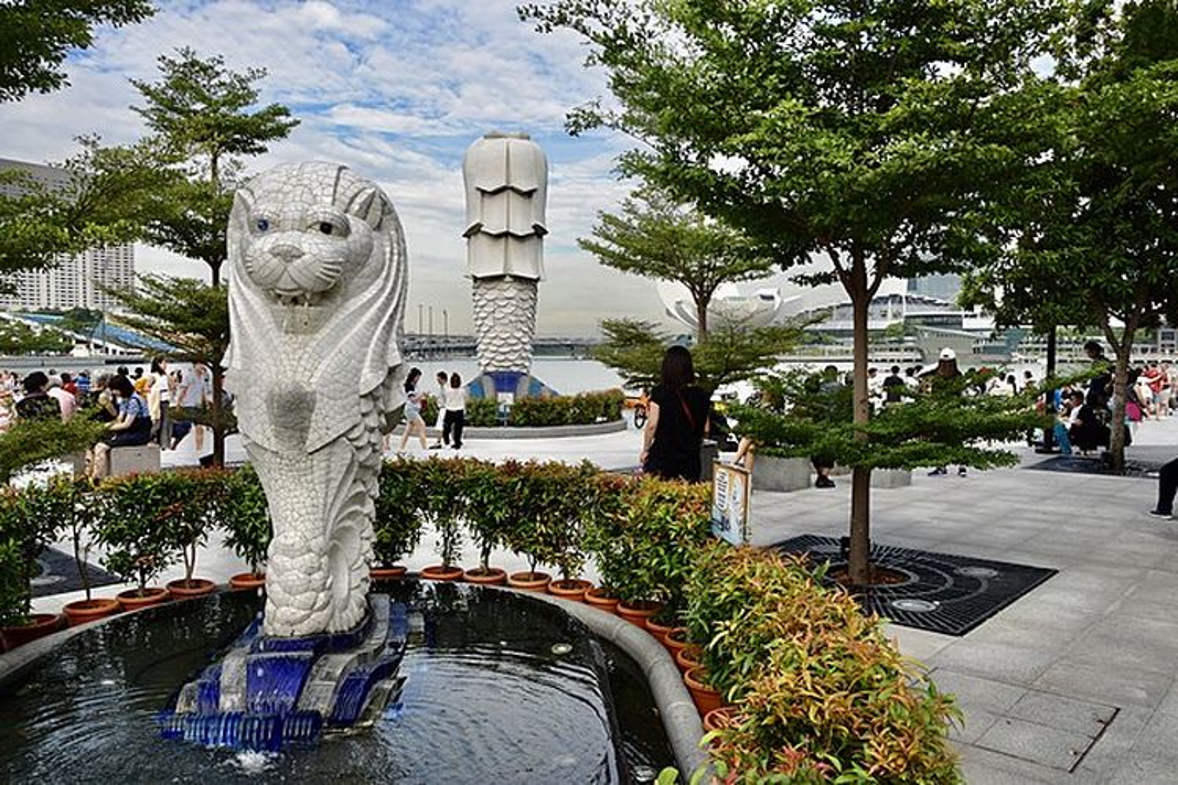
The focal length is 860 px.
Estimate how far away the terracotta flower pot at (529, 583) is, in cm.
592.6
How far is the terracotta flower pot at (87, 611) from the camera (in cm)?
531.6
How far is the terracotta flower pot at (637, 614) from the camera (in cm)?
519.9
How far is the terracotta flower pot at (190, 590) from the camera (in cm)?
580.9
